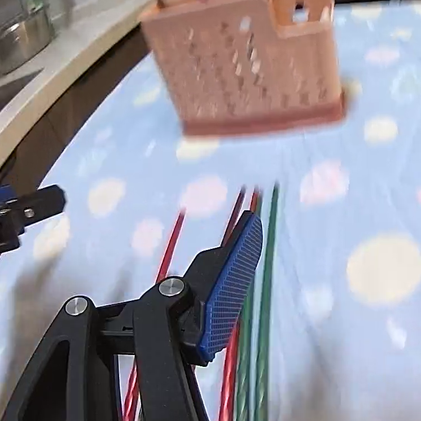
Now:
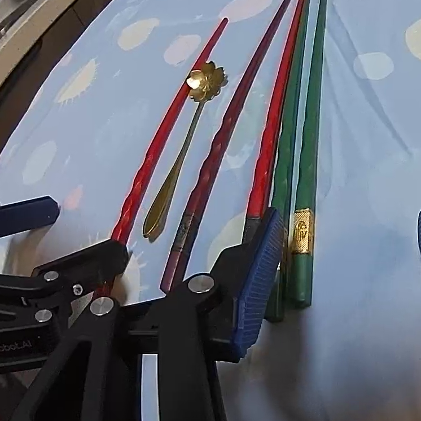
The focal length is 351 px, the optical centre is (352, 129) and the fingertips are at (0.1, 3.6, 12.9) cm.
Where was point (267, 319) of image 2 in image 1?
out of view
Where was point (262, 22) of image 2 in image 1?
[217, 221]
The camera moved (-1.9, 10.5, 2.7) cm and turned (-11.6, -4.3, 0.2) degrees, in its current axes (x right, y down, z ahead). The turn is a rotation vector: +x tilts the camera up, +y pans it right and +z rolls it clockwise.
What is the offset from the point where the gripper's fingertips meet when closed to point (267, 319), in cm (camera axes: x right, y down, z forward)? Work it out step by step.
In image 1: out of view, so can't triangulate
Depth ≈ 11.4 cm
Right of the camera ≈ -3.1 cm
Down from the camera ≈ 7.0 cm
From the fingertips = (right, down, depth) - fingertips = (-3.1, 7.0, 11.4) - (0.1, 3.6, 12.9) = (-3.2, 3.4, -1.5) cm
Is that point where the fingertips would close? no
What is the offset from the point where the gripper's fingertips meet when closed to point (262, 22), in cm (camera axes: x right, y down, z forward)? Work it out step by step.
In image 1: (217, 221)
Lens distortion: too large to triangulate
Depth ≈ 25.3 cm
Right of the camera ≈ -6.9 cm
Down from the camera ≈ -8.2 cm
From the fingertips = (right, down, depth) - fingertips = (-6.9, -8.2, 25.3) - (0.1, 3.6, 12.9) = (-7.0, -11.8, 12.4) cm
Is that point where the fingertips would close? no
